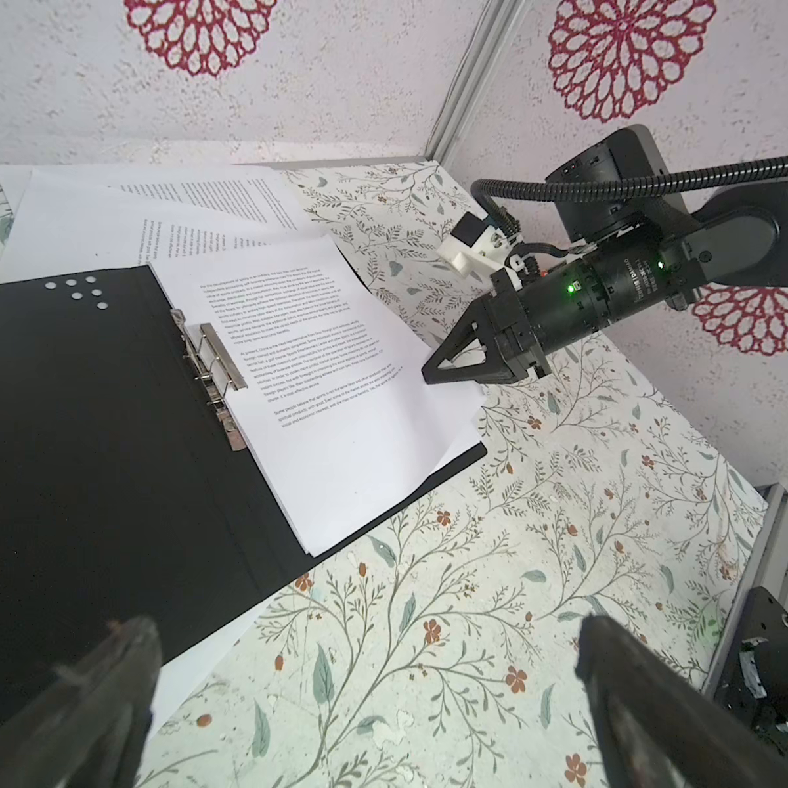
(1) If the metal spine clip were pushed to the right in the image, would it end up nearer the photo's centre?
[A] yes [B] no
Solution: [A] yes
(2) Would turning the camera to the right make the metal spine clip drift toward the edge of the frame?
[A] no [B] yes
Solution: [B] yes
